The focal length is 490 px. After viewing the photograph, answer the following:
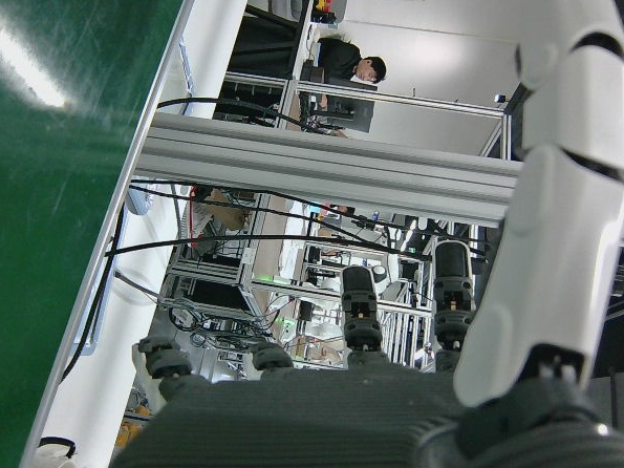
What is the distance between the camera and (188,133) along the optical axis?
0.475 meters

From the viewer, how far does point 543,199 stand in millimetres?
82

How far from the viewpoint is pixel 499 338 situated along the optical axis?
0.264 ft

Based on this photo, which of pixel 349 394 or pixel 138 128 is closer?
pixel 349 394

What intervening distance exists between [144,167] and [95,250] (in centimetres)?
21.1

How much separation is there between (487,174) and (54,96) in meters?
0.363

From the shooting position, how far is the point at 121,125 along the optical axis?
0.282m

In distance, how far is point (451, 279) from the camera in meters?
0.234

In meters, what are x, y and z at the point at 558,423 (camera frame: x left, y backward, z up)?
(-0.036, -0.070, -0.027)

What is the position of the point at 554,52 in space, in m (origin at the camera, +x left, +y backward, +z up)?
(-0.045, -0.090, 0.034)

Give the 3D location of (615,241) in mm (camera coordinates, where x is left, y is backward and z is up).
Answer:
(-49, -78, -1)

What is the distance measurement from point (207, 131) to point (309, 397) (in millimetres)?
417

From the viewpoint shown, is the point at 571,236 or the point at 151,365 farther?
the point at 151,365

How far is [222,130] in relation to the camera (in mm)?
477

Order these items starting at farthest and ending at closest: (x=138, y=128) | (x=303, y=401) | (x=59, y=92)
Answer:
(x=138, y=128) > (x=59, y=92) > (x=303, y=401)

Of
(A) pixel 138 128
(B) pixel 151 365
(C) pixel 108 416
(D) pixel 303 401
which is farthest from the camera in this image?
(C) pixel 108 416

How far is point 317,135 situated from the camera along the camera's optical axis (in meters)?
0.472

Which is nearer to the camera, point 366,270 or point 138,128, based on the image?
point 366,270

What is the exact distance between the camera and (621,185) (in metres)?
0.079

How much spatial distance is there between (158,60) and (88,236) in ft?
0.426

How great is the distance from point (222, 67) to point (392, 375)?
4.034 feet

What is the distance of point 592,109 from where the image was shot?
82 millimetres

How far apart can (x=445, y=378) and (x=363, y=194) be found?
1.173 ft
